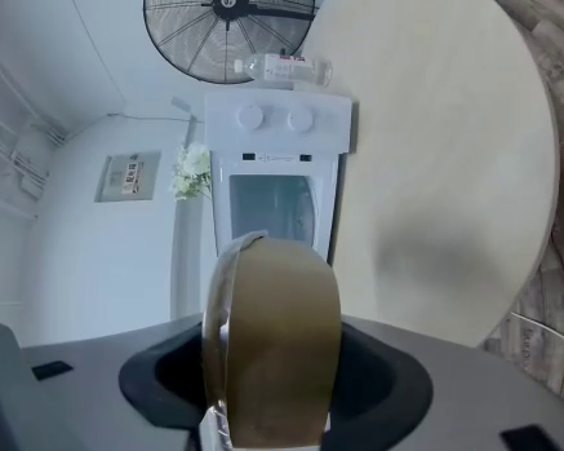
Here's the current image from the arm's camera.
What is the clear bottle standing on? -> The pale table
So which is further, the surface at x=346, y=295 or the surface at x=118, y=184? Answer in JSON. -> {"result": "surface at x=118, y=184"}
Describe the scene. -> The view is turned sideways and shows a pale table with a curved edge in a white-walled room. A white microwave with two round knobs stands on it near a clear bottle, with a fan and white flowers also in view. In the foreground, a gripper is by a tan, rounded object with a shiny edge.
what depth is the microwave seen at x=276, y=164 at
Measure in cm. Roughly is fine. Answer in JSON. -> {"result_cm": 34}
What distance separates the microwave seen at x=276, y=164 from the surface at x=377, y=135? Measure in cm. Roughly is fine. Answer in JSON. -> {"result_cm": 17}
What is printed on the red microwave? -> The microwave is white, not red, and any small marking on it is too blurry to read.
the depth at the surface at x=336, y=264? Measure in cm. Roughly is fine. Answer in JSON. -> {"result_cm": 43}
